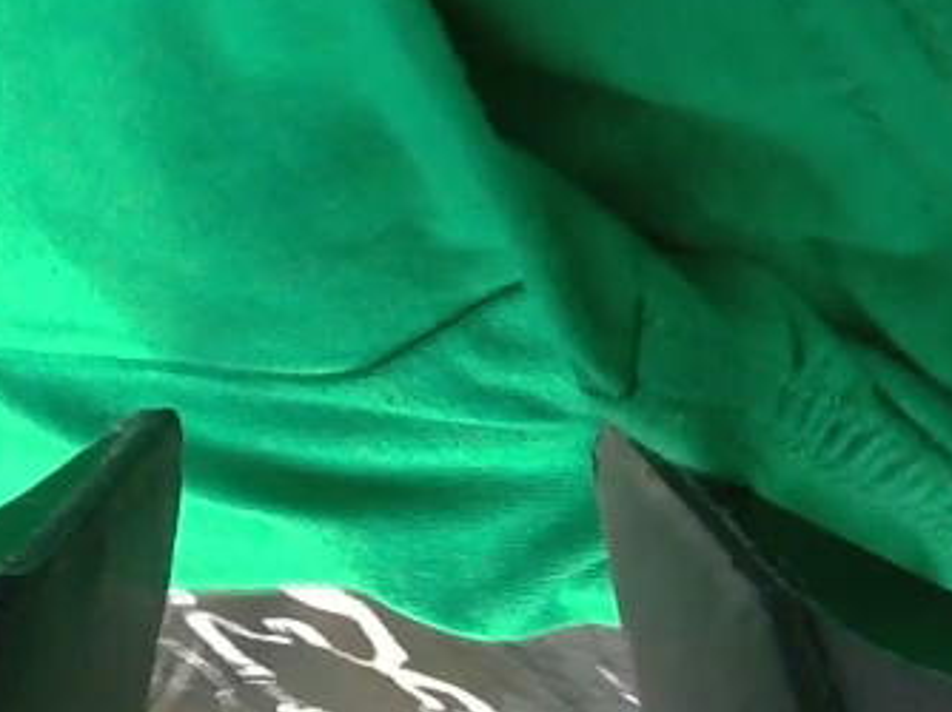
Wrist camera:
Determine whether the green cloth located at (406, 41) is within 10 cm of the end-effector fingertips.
yes

